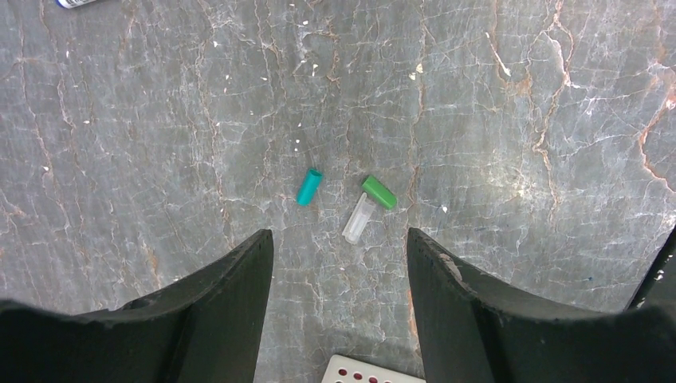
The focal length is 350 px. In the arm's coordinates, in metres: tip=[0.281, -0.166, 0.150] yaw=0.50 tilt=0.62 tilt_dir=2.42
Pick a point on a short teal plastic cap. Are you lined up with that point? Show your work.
Short teal plastic cap: pixel (308, 187)
Spot straight below the gripper: (381, 165)
Gap right in the image ≈ -0.058 m
Gap up in the image ≈ -0.019 m
Image right, in the arm's axes = (cos(yaw), sin(yaw)) = (cos(0.50), sin(0.50)) = (0.878, 0.479)
Image up, in the arm's axes = (-sin(yaw), cos(yaw)) = (-0.479, 0.878)
Move = gap right · image right + gap up · image up = -0.058 · (0.878, 0.479) + (-0.019) · (-0.479, 0.878) = (-0.042, -0.044) m
New position = tip + move = (0.281, -0.166) + (-0.042, -0.044) = (0.239, -0.210) m
Distance to move = √((-0.042)² + (-0.044)²) = 0.061 m
Lined up (within 0.02 m)? 0.061 ≥ 0.02, so no
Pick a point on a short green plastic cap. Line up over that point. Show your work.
Short green plastic cap: pixel (379, 191)
Spot straight below the gripper: (381, 165)
Gap right in the image ≈ 0.001 m
Gap up in the image ≈ -0.020 m
Image right, in the arm's axes = (cos(yaw), sin(yaw)) = (cos(0.50), sin(0.50)) = (0.878, 0.479)
Image up, in the arm's axes = (-sin(yaw), cos(yaw)) = (-0.479, 0.878)
Move = gap right · image right + gap up · image up = 0.001 · (0.878, 0.479) + (-0.020) · (-0.479, 0.878) = (0.010, -0.017) m
New position = tip + move = (0.281, -0.166) + (0.010, -0.017) = (0.291, -0.183) m
Distance to move = √(0.010² + (-0.017)²) = 0.01972 m
Already lined up (within 0.02 m)? 0.01972 < 0.02, so yes
